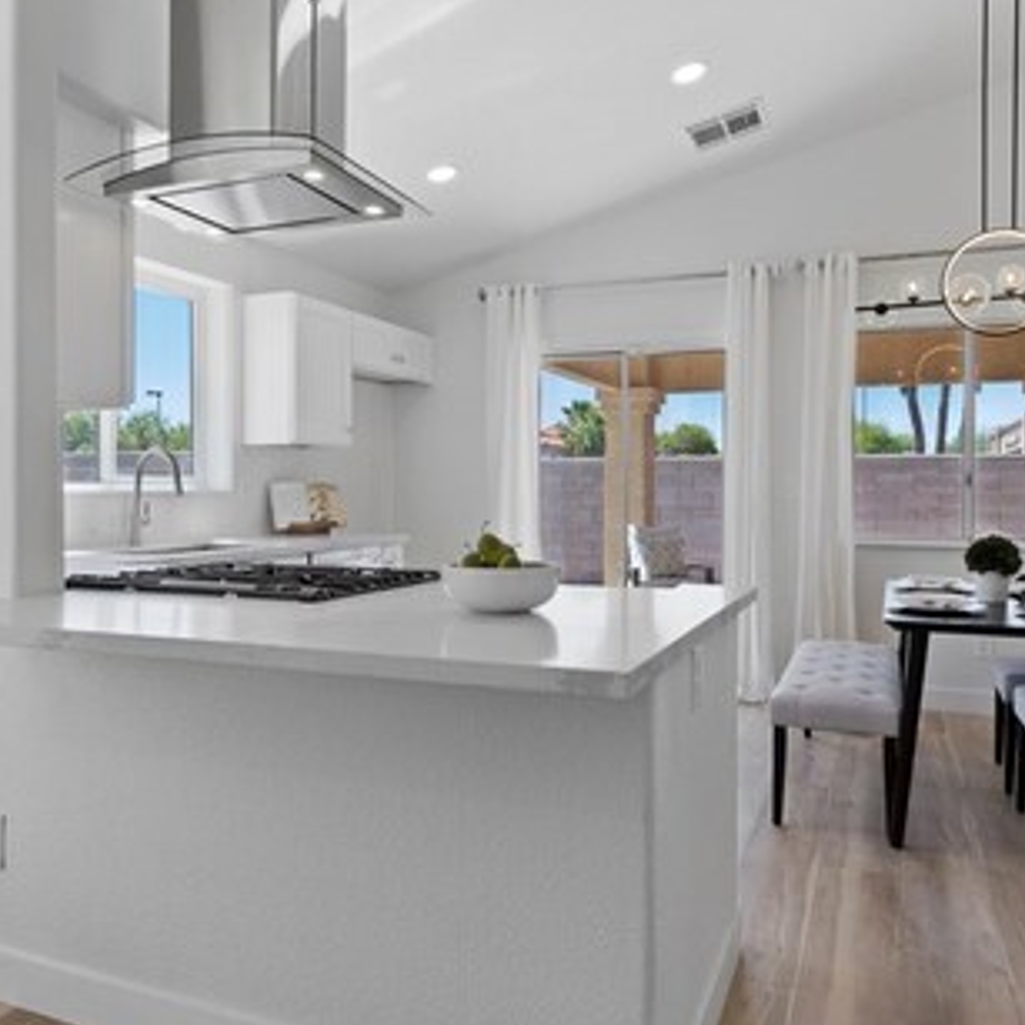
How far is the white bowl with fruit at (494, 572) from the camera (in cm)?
181.4
